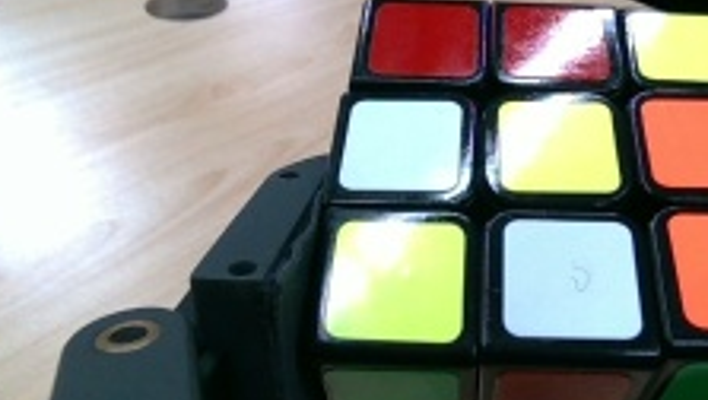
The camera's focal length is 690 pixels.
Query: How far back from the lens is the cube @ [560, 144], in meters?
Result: About 0.080 meters
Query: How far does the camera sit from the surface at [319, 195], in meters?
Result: About 0.088 meters
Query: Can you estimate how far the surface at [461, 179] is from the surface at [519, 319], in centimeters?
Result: About 1.8 centimeters
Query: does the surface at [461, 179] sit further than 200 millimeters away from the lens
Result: No
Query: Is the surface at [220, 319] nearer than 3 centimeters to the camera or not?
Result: No
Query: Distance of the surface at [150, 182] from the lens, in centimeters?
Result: About 31.4 centimeters
